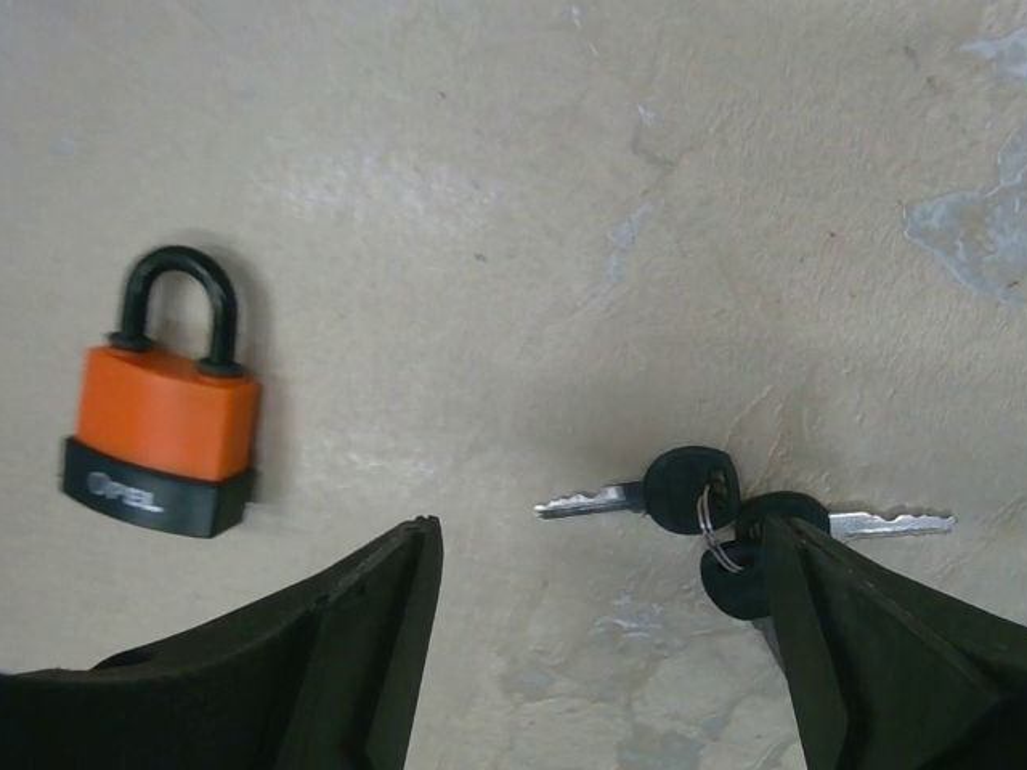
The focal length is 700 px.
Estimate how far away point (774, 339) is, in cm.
17.0
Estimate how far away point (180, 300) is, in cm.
18.9
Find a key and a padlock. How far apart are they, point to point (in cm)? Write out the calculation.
Key: pixel (687, 493), depth ≈ 17.6 cm
Padlock: pixel (158, 469), depth ≈ 17.7 cm
Difference in the image plane ≈ 13.6 cm
Depth difference = 17.7 − 17.6 = 0.1 cm
Total distance = √(difference in the image plane² + depth difference²) = √(13.6² + 0.1²) = 13.6 cm
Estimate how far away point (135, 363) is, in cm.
17.6
